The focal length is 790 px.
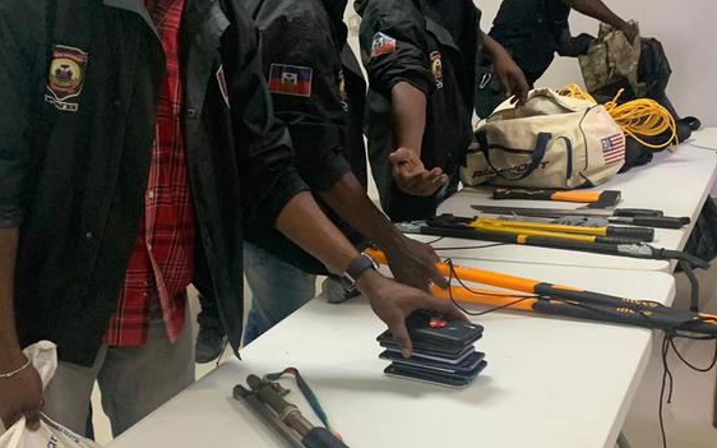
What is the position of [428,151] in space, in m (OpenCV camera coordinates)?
(0.18, -0.19, 2.03)

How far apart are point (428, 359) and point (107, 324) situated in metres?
0.48

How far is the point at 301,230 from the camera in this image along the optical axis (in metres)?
1.32

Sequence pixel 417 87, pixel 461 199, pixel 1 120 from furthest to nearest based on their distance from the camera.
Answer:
pixel 461 199 → pixel 417 87 → pixel 1 120

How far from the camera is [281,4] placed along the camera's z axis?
1518 millimetres

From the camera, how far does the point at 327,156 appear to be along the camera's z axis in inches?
59.8

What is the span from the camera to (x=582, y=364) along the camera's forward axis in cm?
122

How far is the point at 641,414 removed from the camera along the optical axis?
2.52 m

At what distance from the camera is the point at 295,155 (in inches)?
58.9

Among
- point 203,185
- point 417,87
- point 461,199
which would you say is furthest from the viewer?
point 461,199

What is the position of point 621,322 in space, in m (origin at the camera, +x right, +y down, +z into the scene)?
(0.44, 0.16, 1.33)

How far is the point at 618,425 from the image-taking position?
3.57 feet

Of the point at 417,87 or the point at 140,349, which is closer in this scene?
the point at 140,349

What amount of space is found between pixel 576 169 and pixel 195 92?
135 cm

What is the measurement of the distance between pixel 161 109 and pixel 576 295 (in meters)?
0.77

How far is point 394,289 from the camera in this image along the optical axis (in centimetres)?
121

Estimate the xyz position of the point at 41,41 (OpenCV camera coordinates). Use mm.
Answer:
(-414, -238, 1003)

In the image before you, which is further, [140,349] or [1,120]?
[140,349]

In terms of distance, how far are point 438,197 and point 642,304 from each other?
895mm

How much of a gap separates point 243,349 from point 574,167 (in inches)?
48.0

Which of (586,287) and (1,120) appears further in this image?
(586,287)

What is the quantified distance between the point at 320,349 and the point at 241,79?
464 mm

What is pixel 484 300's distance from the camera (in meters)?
1.47
